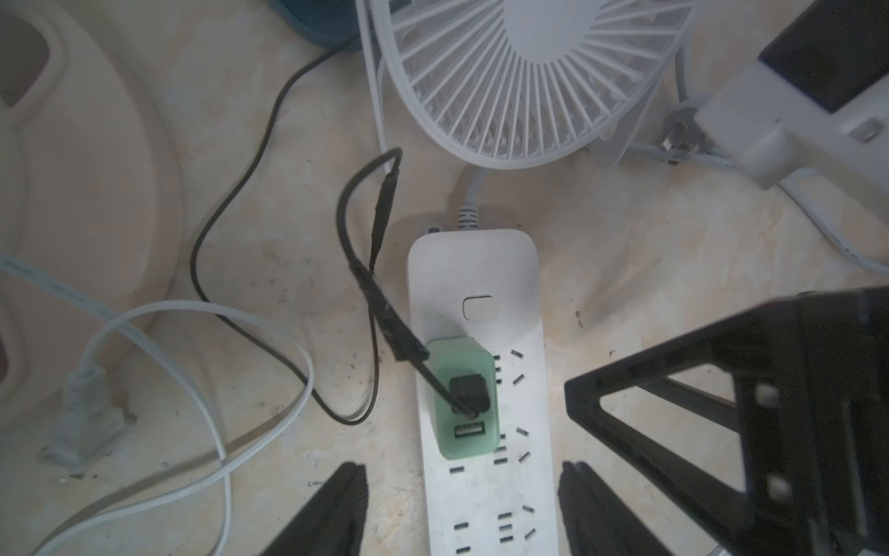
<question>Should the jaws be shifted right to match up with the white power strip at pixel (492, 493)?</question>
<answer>yes</answer>
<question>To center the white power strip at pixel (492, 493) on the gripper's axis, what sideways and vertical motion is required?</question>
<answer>0.023 metres right; 0.078 metres down.</answer>
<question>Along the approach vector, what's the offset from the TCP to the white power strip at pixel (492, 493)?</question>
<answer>0.037 metres forward.</answer>
